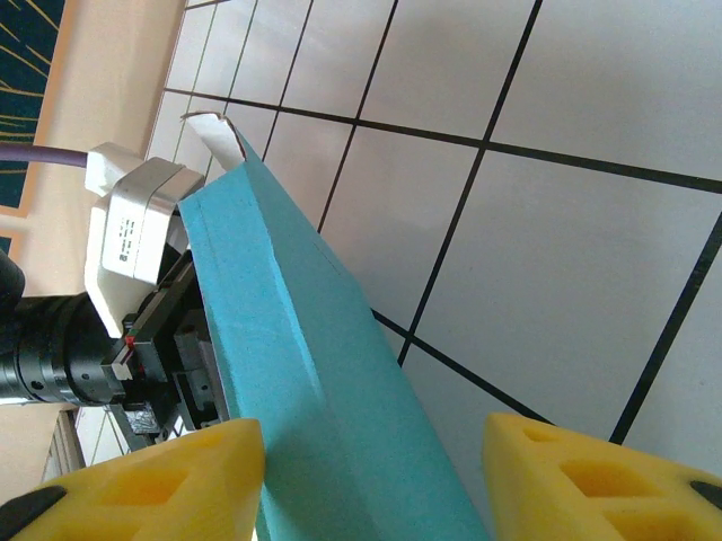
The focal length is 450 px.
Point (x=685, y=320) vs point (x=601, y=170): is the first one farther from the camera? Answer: no
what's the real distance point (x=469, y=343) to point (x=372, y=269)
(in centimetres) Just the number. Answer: 7
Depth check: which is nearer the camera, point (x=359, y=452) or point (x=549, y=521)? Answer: point (x=549, y=521)
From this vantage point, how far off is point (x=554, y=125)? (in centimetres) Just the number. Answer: 19
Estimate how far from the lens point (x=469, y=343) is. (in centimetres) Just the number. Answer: 20
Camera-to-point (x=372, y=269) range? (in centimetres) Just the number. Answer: 25
